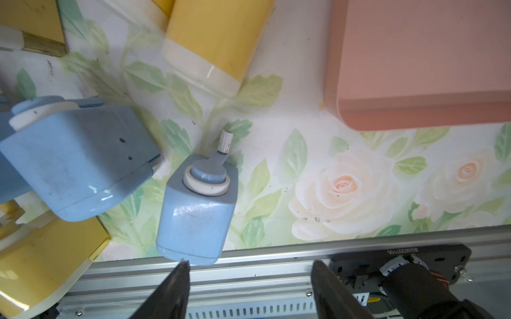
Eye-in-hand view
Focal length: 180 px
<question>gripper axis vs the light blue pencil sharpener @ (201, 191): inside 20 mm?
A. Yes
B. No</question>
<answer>B</answer>
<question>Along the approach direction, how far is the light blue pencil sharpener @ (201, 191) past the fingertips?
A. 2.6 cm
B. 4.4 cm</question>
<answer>B</answer>
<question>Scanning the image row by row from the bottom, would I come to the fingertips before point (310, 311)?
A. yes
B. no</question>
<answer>B</answer>
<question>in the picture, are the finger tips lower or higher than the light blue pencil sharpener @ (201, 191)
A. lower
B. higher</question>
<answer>A</answer>
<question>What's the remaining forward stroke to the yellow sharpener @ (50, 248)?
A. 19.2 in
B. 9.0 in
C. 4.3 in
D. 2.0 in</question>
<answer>D</answer>
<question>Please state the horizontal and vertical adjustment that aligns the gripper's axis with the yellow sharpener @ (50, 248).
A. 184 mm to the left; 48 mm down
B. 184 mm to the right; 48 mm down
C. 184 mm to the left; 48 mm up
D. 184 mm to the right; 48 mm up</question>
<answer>A</answer>
